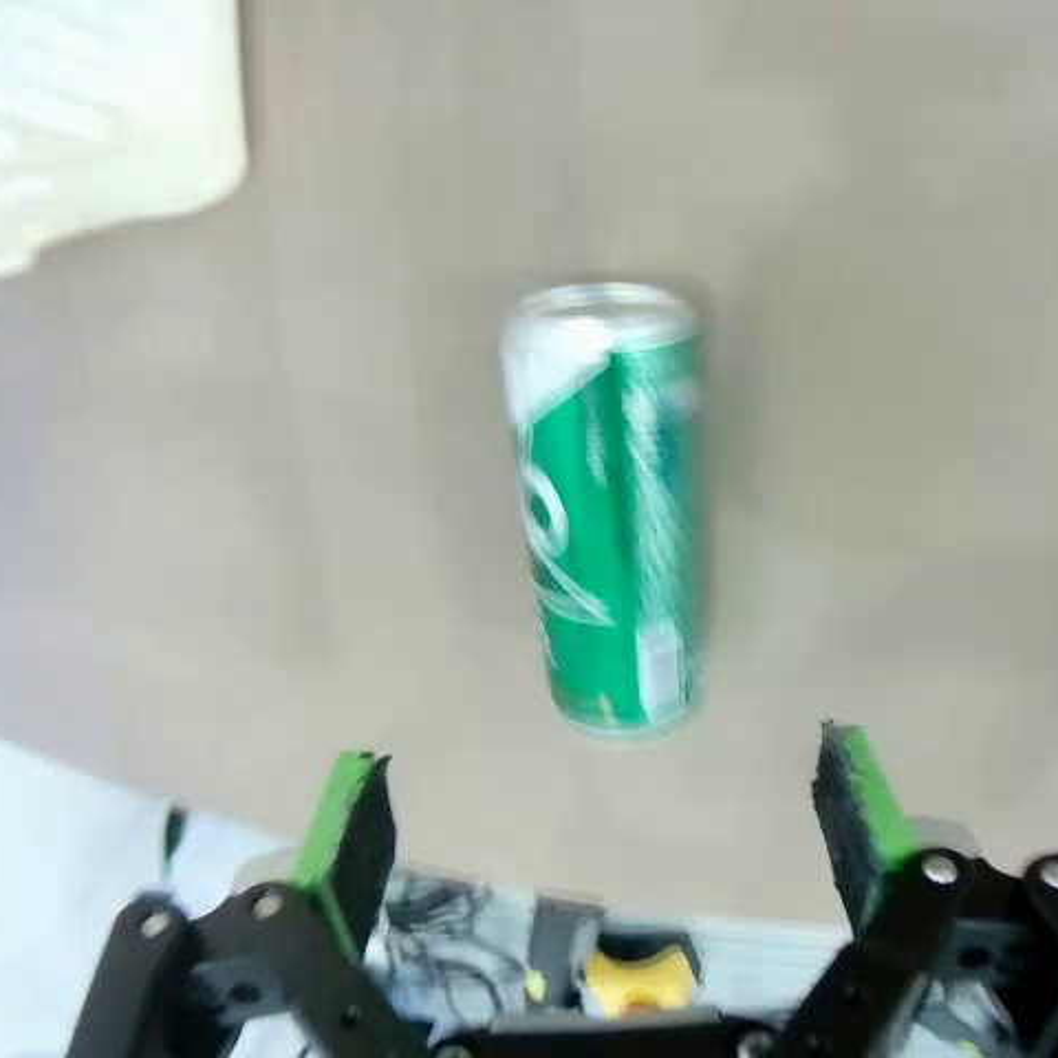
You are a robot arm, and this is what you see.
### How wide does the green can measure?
About 4.8cm

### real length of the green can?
About 13.7cm

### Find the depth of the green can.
About 18.6cm

